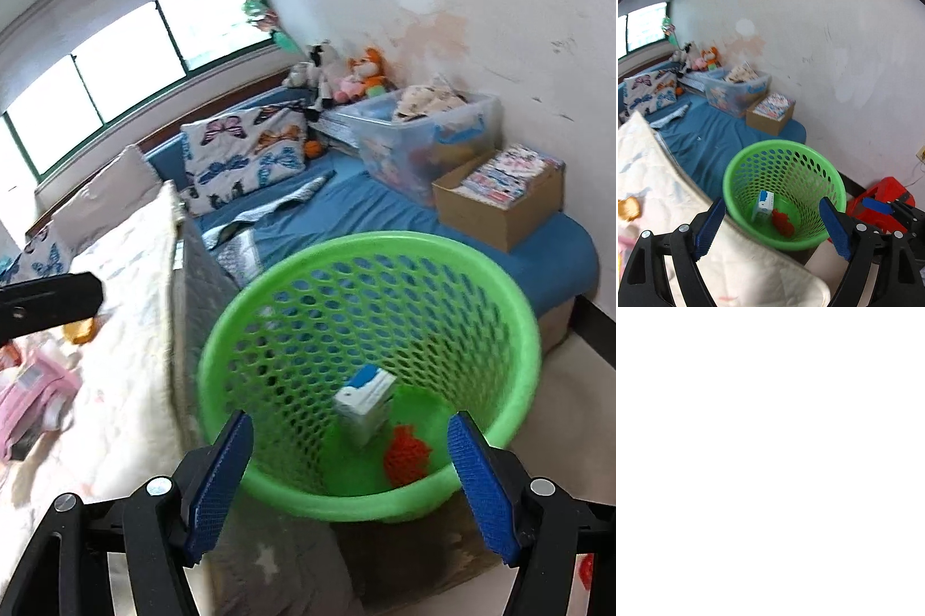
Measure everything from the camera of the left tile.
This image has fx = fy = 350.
Question: So how far away from us is the surface at (x=446, y=513) in this picture (m)? No need to be exact.
Answer: 0.34

Question: Tell me how far into the scene the surface at (x=596, y=254) sits, measured from the camera. I need it in m. No need to be exact.
Answer: 0.60

Question: How far does the surface at (x=137, y=89) lie from the point of view of this shot (m)? No need to be exact.
Answer: 1.93

